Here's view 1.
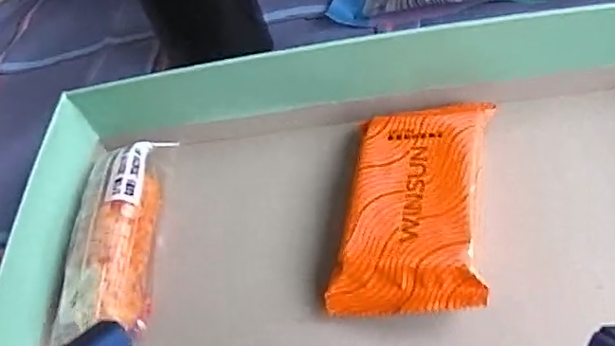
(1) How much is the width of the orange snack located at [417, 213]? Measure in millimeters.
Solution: 57 mm
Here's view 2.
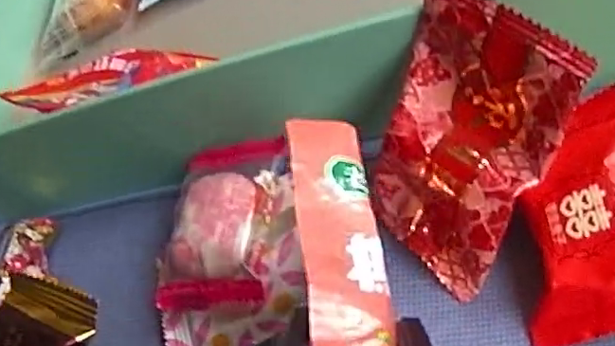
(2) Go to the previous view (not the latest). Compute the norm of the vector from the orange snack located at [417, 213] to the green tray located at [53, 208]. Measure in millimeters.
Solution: 188 mm
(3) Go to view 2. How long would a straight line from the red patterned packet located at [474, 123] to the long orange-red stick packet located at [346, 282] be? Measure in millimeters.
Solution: 86 mm
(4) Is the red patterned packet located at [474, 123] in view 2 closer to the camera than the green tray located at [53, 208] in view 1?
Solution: yes
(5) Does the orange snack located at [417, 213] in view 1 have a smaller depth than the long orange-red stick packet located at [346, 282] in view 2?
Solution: no
